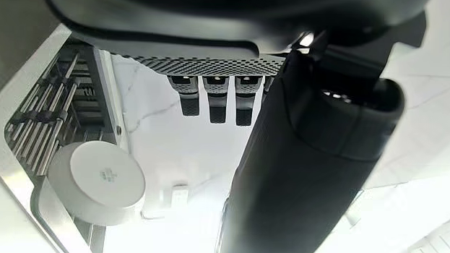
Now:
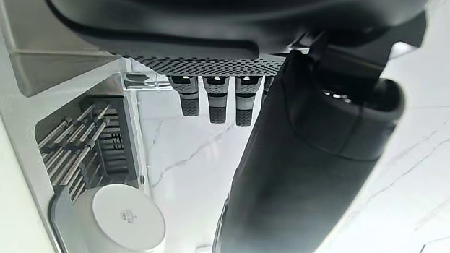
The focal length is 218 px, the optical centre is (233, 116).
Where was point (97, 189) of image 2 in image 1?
[73, 147]
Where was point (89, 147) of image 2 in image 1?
[62, 120]
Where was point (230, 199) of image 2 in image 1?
on the gripper
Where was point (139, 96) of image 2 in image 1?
hidden
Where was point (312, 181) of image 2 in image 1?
on the gripper
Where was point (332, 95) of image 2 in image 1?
on the gripper
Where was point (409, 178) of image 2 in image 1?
hidden
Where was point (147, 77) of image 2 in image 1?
hidden
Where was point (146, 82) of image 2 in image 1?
hidden
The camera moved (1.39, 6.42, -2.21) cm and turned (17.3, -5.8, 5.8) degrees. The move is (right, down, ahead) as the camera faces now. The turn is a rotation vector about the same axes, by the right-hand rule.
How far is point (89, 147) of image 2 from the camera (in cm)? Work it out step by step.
Same point in image 1: (62, 120)
Lens distortion: small
Without the rotation = (62, 120) rotated by (-17.3, 5.8, -5.8) degrees = (90, 202)
Disparity in y = 202 - 147 = 55 px
Pixels from centre = 202 - 116 = 86 px
Depth = (focal length * move down - pixels from centre * move ahead) / disparity = (218 * 6.42 - 86 * (-2.21)) / 55 = (1399.56 - (-190.06)) / 55 = 1589.62 / 55 = 28.9 cm
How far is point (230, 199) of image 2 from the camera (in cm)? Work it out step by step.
Same point in image 1: it moves with the camera, so can't triangulate
Depth by eye ≈ 8.6 cm
